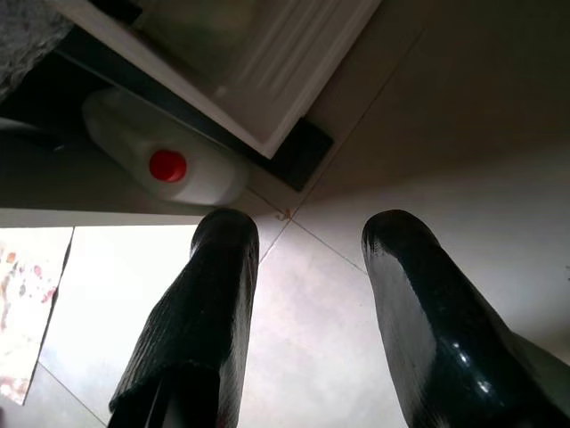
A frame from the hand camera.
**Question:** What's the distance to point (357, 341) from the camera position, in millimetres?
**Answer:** 635 millimetres

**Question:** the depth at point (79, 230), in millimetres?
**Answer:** 772 millimetres

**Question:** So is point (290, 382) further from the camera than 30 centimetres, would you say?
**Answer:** Yes

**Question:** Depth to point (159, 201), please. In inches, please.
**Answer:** 19.1 inches

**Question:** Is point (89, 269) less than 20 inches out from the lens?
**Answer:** No

